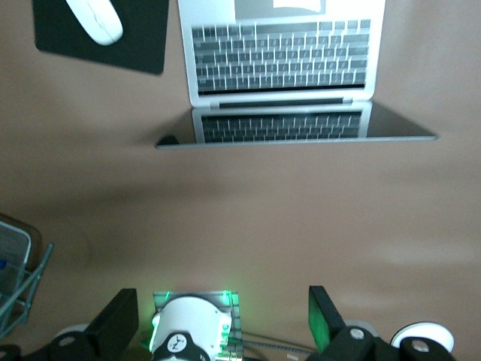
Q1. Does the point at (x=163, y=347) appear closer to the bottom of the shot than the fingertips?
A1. Yes.

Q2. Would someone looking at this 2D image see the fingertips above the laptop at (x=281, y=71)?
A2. No.

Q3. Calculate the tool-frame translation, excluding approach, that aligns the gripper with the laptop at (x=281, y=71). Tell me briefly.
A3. 7.2 centimeters to the right and 21.5 centimeters up.

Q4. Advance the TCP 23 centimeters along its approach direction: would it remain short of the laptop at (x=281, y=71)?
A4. Yes

